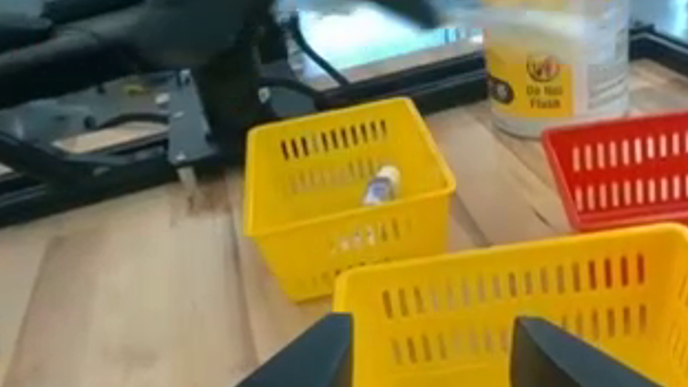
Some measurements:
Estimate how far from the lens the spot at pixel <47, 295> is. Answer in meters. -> Roughly 0.472 meters.
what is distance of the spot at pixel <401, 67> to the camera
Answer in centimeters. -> 70.8 centimeters, roughly.
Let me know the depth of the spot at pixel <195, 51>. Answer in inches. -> Somewhere near 9.7 inches.
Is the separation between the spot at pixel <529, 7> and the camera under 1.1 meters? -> yes
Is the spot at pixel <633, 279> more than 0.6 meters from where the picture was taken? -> no
